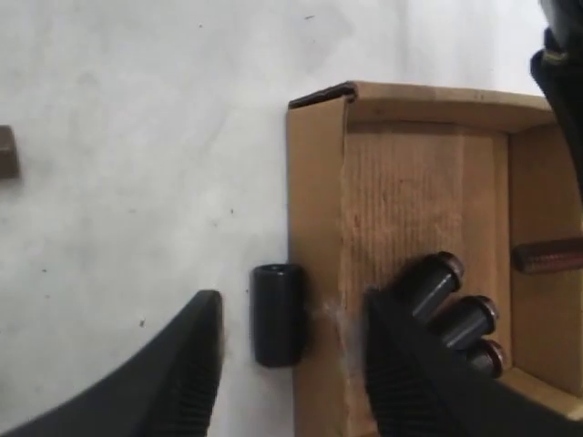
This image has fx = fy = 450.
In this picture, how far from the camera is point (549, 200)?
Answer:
Depth: 9 in.
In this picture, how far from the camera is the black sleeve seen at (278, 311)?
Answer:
Depth: 6 in.
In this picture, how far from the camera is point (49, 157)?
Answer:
Depth: 5 in.
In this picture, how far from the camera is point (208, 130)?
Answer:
Depth: 6 in.
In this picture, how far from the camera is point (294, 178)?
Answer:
Depth: 7 in.
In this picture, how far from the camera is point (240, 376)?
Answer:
Depth: 7 in.
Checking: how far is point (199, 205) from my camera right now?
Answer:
It's 6 in away.
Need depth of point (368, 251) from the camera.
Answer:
Looks like 8 in.
